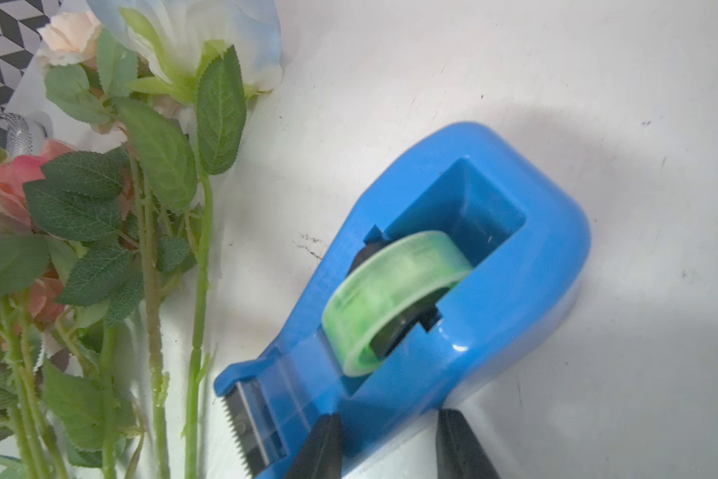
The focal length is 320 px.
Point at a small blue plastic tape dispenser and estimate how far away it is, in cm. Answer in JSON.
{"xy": [463, 188], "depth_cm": 9.1}
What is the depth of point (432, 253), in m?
0.080
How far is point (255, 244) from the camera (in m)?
0.162
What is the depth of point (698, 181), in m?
0.098
